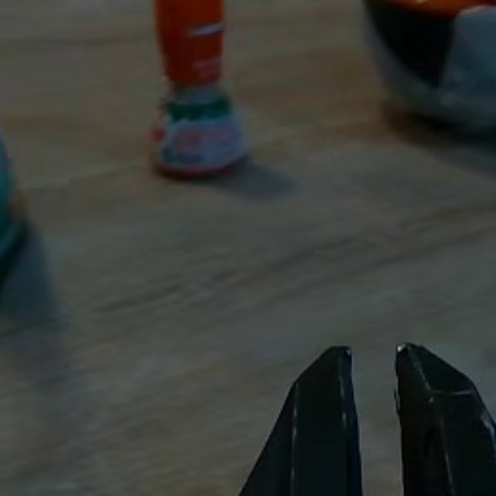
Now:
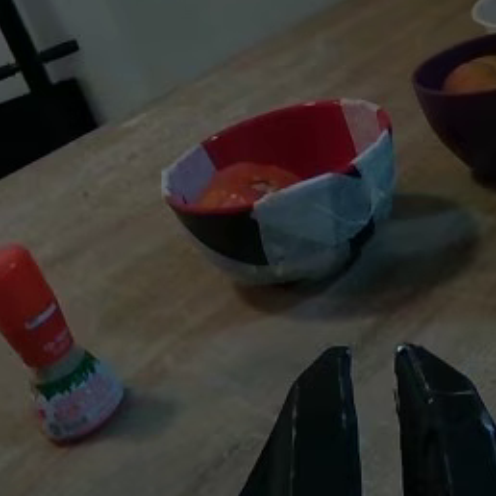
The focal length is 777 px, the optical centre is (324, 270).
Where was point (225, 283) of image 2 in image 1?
[374, 103]
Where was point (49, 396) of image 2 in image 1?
[175, 118]
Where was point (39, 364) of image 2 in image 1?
[180, 80]
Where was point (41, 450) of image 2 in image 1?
[142, 173]
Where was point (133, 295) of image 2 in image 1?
[271, 81]
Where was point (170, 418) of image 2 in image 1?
[284, 192]
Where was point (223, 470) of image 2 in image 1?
[331, 254]
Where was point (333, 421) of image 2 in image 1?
on the gripper
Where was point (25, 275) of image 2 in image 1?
out of view
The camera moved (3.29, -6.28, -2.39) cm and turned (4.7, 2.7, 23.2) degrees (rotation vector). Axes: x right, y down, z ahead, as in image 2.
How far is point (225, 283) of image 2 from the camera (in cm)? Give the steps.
In image 1: (374, 103)
Lens distortion: small
Corrected for the turn = (374, 103) rotated by (-4.7, -2.7, -23.2) degrees = (282, 168)
Disparity in y = 168 − 283 = -115 px
Pixels from centre = 168 − 270 = -102 px
Depth = (focal length × move down − pixels from centre × move ahead) / disparity = (777 × (-6.28) − (-102) × (-2.39)) / (-115) = (-4879.56 − 243.78) / (-115) = -5123.34 / (-115) = 44.6 cm
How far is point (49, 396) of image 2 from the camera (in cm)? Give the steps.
In image 1: (175, 118)
Lens distortion: small
Corrected for the turn = (175, 118) rotated by (-4.7, -2.7, -23.2) degrees = (104, 258)
Disparity in y = 258 − 396 = -138 px
Pixels from centre = 258 − 270 = -12 px
Depth = (focal length × move down − pixels from centre × move ahead) / disparity = (777 × (-6.28) − (-12) × (-2.39)) / (-138) = (-4879.56 − 28.68) / (-138) = -4908.24 / (-138) = 35.6 cm
